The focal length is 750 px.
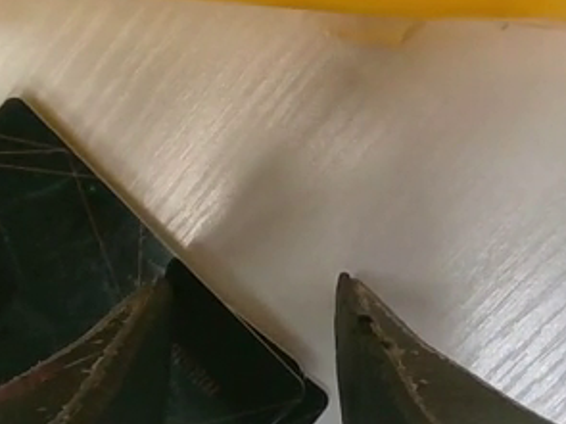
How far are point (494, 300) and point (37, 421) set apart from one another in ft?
0.315

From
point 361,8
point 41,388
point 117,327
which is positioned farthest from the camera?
point 117,327

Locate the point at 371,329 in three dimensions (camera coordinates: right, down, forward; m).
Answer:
(0.013, 0.018, 0.115)

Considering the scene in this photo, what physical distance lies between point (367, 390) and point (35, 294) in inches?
3.41

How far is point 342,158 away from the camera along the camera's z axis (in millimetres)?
148

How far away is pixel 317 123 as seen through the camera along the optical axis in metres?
0.148

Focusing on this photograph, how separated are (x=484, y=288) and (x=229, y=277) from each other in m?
0.051

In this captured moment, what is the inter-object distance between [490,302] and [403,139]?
0.036m

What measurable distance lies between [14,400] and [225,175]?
0.074 metres

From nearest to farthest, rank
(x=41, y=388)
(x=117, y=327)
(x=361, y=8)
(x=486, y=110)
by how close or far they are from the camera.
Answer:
1. (x=361, y=8)
2. (x=41, y=388)
3. (x=117, y=327)
4. (x=486, y=110)

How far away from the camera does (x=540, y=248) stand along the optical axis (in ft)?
0.478

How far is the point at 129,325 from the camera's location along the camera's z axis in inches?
4.49

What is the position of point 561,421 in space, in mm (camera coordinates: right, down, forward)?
(55, 41, 150)

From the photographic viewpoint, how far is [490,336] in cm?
15.0

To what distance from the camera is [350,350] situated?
0.114m

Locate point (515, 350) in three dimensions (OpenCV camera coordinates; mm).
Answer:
(46, 27, 149)

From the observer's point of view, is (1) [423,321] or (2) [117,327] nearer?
(2) [117,327]

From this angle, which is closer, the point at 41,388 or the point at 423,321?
the point at 41,388

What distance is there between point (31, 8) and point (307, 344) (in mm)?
89

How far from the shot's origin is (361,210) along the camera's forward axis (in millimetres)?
149

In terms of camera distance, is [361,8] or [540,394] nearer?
[361,8]

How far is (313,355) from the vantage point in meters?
0.155

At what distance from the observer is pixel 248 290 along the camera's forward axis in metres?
0.155
